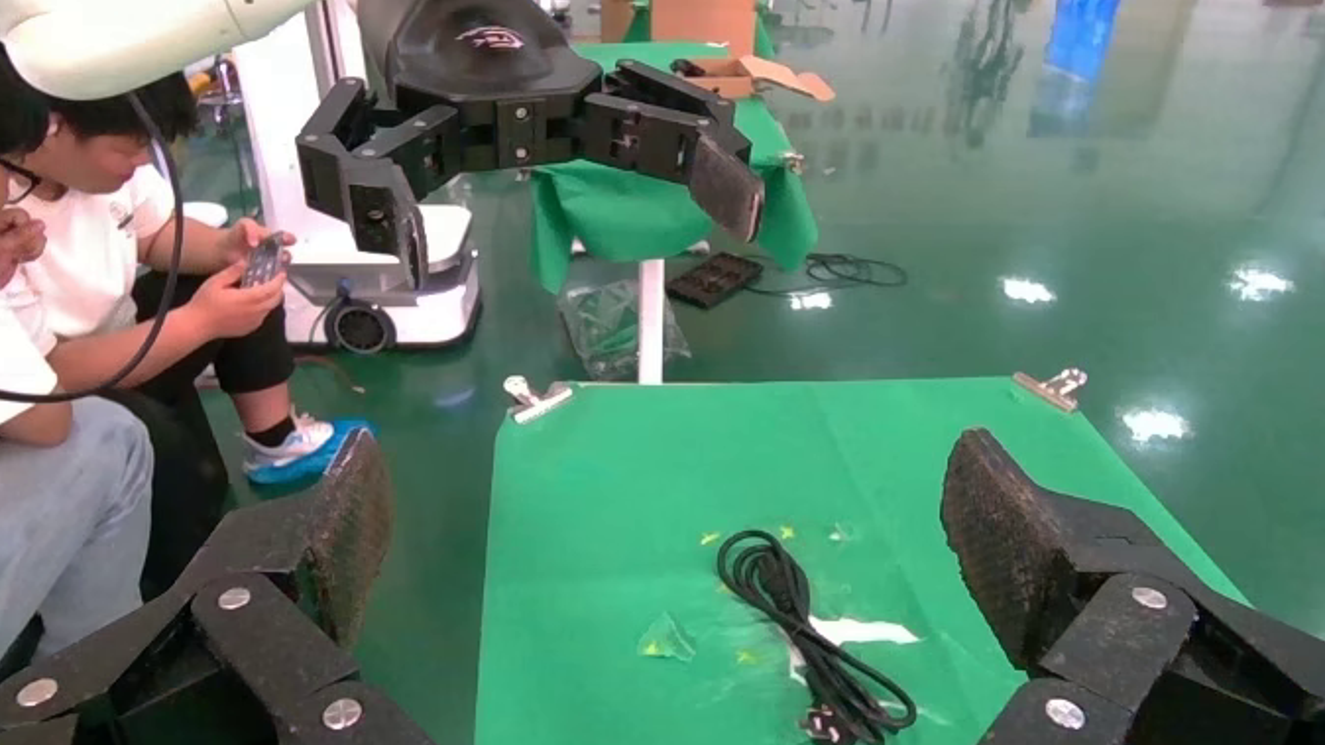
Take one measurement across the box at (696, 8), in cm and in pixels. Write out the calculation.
Actual span: about 30.3 cm
Endpoints: (653, 8), (755, 8)
Span in the image = 755 - 653 = 102 px
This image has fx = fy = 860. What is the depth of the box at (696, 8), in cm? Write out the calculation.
Depth = focal length * actual span / span in the image = 860 * 30.3 / 102 = 255.5 cm
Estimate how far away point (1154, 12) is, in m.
5.054
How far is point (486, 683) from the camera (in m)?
0.599
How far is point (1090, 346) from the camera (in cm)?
229.6
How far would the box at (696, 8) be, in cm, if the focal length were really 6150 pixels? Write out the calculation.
Depth = focal length * actual span / span in the image = 6150 * 30.3 / 102 = 1826.9 cm
